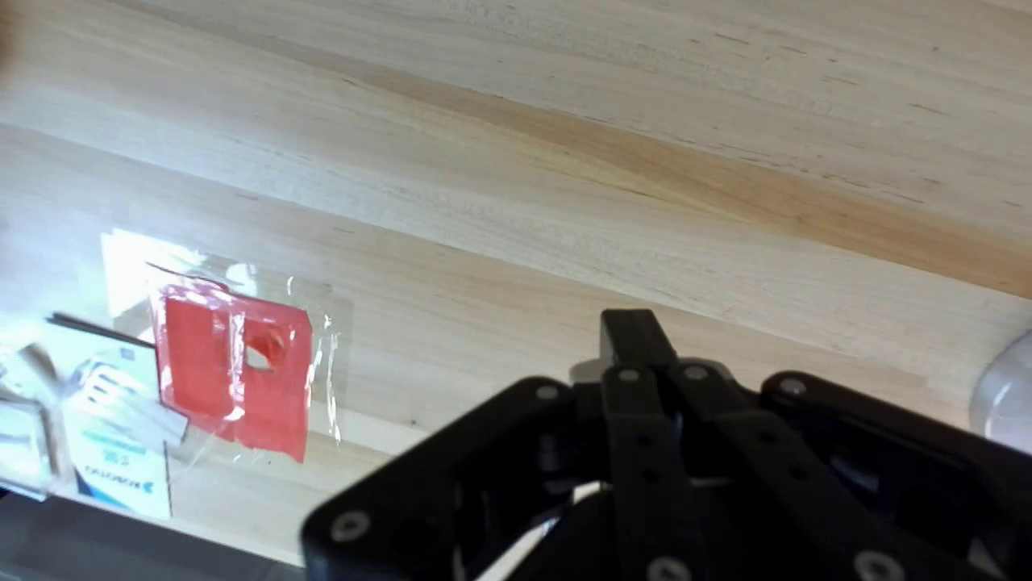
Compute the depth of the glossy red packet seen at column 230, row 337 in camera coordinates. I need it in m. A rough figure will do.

0.45 metres

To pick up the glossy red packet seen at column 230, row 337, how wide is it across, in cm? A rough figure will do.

13 centimetres

